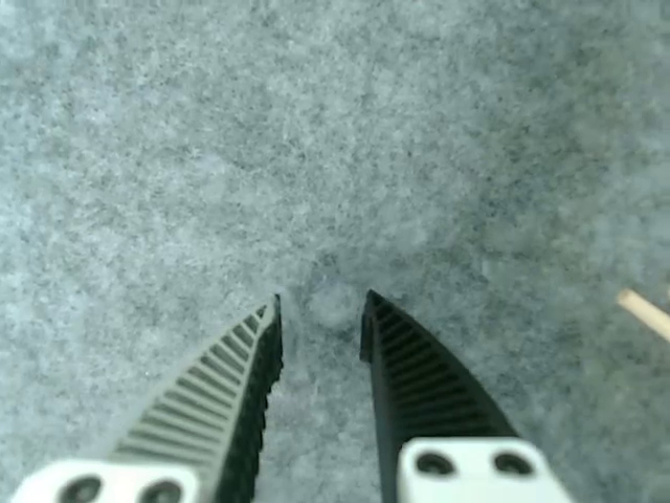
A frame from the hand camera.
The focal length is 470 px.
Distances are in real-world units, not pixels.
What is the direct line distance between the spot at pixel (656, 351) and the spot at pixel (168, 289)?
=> 14.6 cm
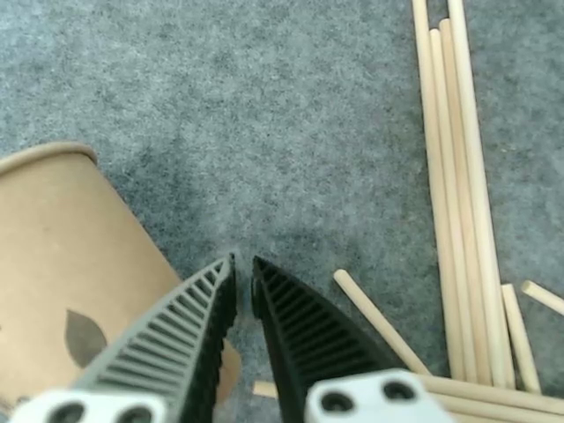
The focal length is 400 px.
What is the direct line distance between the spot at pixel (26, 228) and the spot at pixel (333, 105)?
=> 12.5 cm
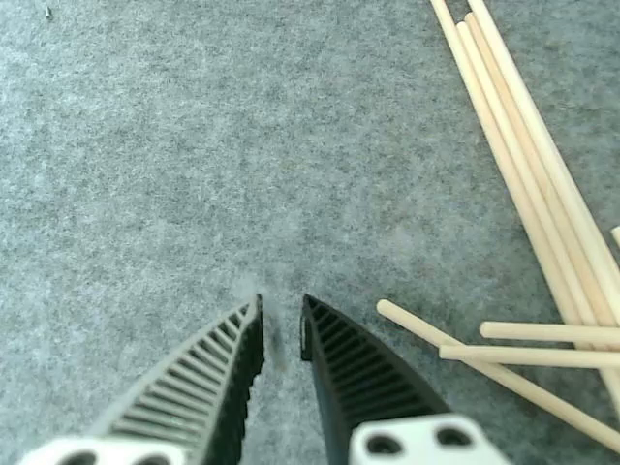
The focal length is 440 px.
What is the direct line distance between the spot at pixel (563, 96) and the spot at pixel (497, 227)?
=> 6.9 cm
